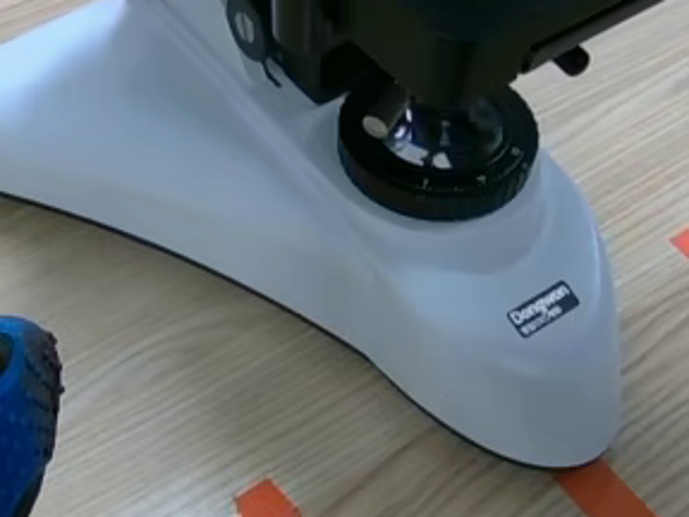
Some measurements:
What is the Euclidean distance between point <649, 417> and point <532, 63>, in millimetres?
My estimate is 190 millimeters.
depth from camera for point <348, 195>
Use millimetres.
Approximately 305 millimeters.
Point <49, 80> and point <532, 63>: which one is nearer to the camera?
Point <532, 63> is the nearer one.
